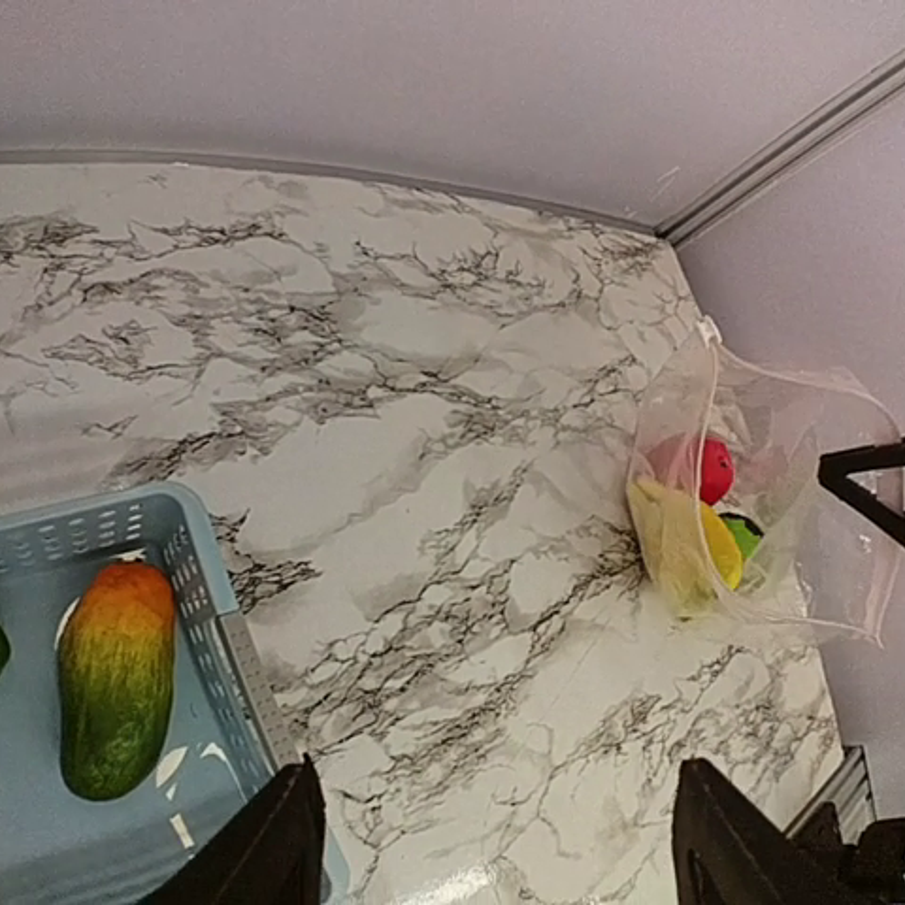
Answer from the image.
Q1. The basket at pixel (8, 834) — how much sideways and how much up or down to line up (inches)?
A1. Left 9.6 inches, down 6.8 inches

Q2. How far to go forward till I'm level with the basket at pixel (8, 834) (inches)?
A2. Approx. 2.3 inches

